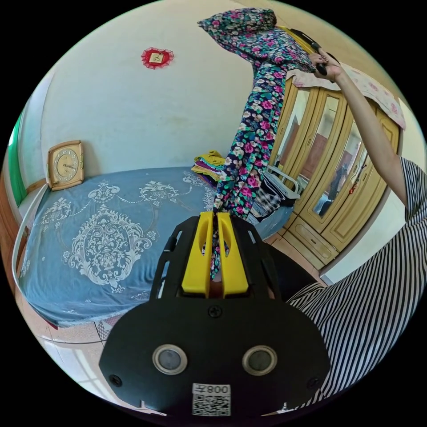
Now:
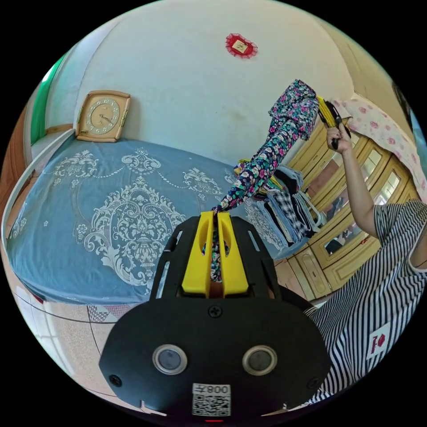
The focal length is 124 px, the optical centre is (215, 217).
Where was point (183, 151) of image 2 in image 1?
[141, 169]
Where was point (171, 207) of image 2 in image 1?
[128, 220]
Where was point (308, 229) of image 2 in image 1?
[281, 198]
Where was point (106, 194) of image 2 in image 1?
[79, 226]
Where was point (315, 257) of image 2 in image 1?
[308, 224]
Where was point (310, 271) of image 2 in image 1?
[308, 239]
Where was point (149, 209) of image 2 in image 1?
[110, 227]
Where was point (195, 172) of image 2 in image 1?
[152, 184]
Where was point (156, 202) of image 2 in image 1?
[115, 220]
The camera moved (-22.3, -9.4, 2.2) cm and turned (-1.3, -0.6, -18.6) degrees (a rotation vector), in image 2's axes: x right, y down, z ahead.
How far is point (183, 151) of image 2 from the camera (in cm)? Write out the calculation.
Match in image 1: (141, 169)
Lens distortion: too large to triangulate
Depth: about 94.2 cm
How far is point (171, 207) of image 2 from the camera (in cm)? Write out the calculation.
Match in image 1: (128, 220)
Lens distortion: too large to triangulate
Depth: about 51.3 cm
